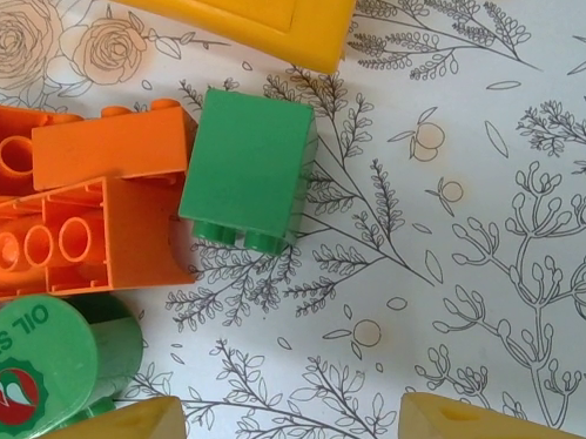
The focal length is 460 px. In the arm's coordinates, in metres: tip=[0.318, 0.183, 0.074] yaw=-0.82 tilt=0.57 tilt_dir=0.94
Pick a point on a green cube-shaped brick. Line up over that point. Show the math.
Green cube-shaped brick: pixel (249, 166)
Going straight down, the gripper lands at: (312, 369)
Gap right in the picture ≈ -0.013 m
Gap up in the picture ≈ 0.061 m
Picture right, in the arm's axes = (cos(yaw), sin(yaw)) = (cos(-0.82), sin(-0.82)) = (0.682, -0.731)
Picture up, in the arm's axes = (-sin(yaw), cos(yaw)) = (0.731, 0.682)
Move = gap right × picture right + gap up × picture up = -0.013 × (0.682, -0.731) + 0.061 × (0.731, 0.682) = (0.036, 0.051) m
New position = tip + move = (0.318, 0.183) + (0.036, 0.051) = (0.354, 0.234) m
Length of the move = √(0.036² + 0.051²) = 0.062 m
Lined up already (within 0.02 m)? 0.062 ≥ 0.02, so no
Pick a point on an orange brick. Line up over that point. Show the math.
Orange brick: pixel (108, 149)
Going straight down, the gripper lands at: (312, 369)
Gap right in the picture ≈ -0.055 m
Gap up in the picture ≈ 0.068 m
Picture right, in the arm's axes = (cos(yaw), sin(yaw)) = (cos(-0.82), sin(-0.82)) = (0.682, -0.731)
Picture up, in the arm's axes = (-sin(yaw), cos(yaw)) = (0.731, 0.682)
Move = gap right × picture right + gap up × picture up = -0.055 × (0.682, -0.731) + 0.068 × (0.731, 0.682) = (0.012, 0.087) m
New position = tip + move = (0.318, 0.183) + (0.012, 0.087) = (0.330, 0.270) m
Length of the move = √(0.012² + 0.087²) = 0.088 m
Lined up already (within 0.02 m)? 0.088 ≥ 0.02, so no
